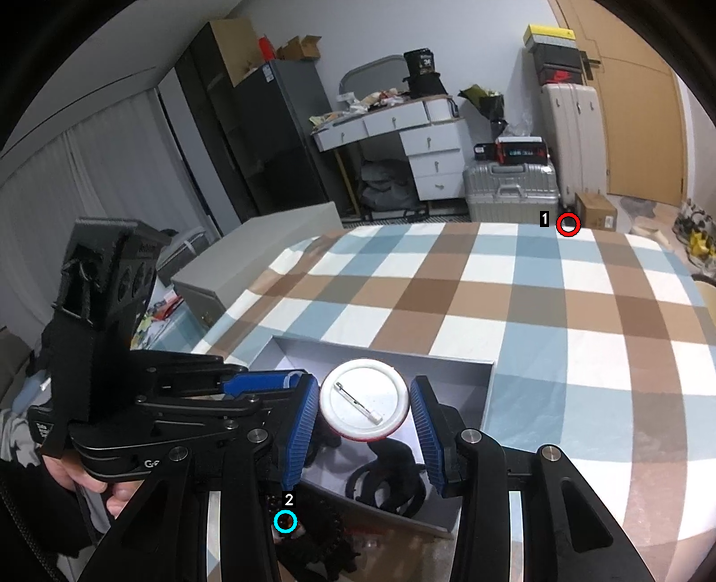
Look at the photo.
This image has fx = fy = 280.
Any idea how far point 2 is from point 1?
155.7 cm.
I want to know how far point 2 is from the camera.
14.1 cm.
